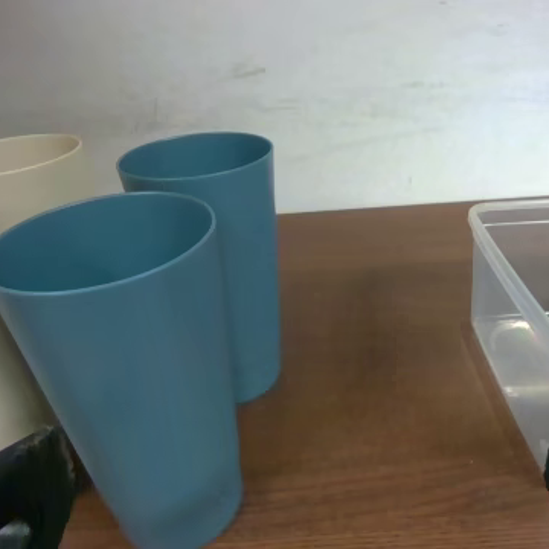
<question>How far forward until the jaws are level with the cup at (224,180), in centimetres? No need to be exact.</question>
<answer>19 cm</answer>
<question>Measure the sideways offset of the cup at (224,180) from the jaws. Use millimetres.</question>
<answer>left 49 mm</answer>
